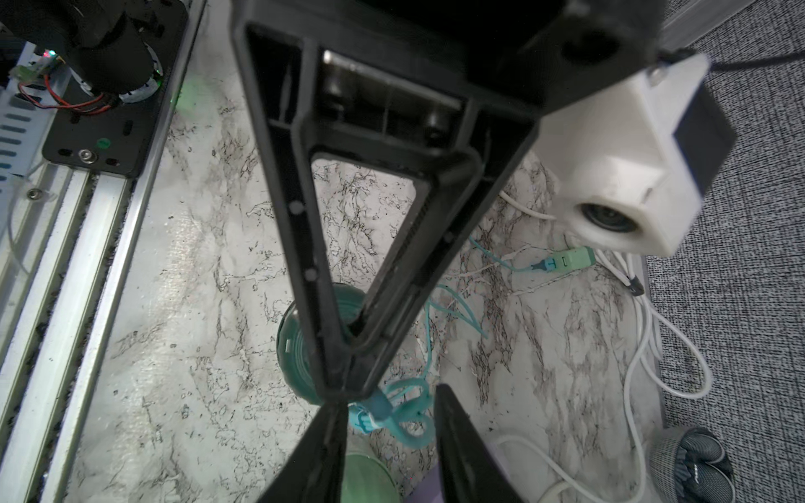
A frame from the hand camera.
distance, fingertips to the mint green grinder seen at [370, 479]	16.1 cm.
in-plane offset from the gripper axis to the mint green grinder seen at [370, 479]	1.7 cm left and 15.1 cm down.
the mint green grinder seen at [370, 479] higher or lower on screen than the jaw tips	Lower.
